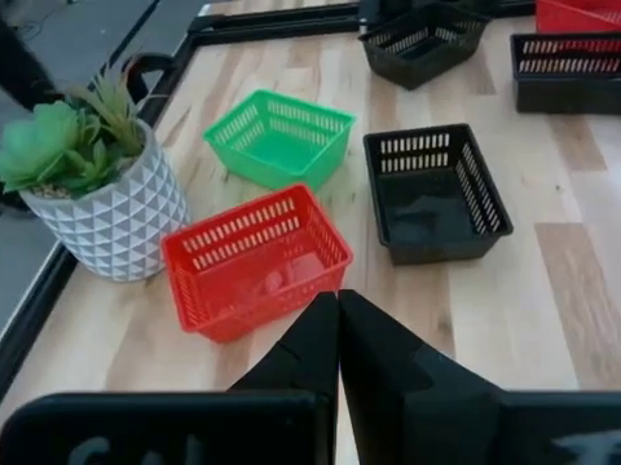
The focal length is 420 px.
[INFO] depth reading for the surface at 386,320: 85 mm
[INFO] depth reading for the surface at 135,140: 387 mm
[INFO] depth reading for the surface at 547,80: 496 mm
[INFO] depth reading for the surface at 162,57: 693 mm
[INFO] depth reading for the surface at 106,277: 436 mm
